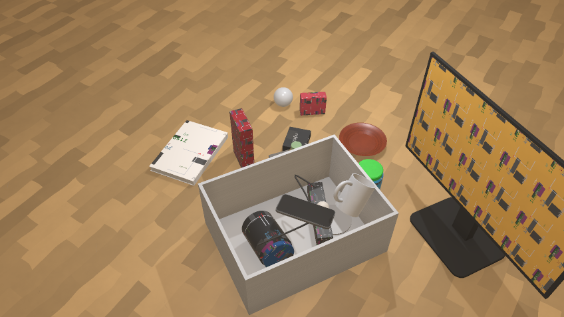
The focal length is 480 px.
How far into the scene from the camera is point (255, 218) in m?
1.24

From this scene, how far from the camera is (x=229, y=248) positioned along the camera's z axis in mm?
1087

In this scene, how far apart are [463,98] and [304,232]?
533mm

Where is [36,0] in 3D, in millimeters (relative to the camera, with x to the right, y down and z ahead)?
(-1104, -711, 2156)

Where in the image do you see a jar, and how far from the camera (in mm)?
(265, 231), 1194 mm

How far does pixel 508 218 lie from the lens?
1.09 metres

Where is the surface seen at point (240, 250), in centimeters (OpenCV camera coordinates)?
(-11.0, 24.3, 127.7)

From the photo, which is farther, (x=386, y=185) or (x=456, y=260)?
(x=386, y=185)

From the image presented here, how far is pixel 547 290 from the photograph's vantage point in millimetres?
1059

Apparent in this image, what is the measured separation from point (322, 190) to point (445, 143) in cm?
35.4

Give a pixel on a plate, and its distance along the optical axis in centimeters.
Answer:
(363,139), 155.9 centimeters

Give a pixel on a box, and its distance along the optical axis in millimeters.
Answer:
(296, 136), 1533 millimeters

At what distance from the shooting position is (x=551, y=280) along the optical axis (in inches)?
40.81

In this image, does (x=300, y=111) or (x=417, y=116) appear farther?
(x=300, y=111)

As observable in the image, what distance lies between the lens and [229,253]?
3.643ft

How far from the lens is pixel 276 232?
1192 millimetres

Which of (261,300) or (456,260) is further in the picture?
(456,260)

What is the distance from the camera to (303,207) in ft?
3.96

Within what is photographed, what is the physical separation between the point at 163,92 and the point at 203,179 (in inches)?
17.81

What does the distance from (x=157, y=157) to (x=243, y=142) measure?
0.956ft
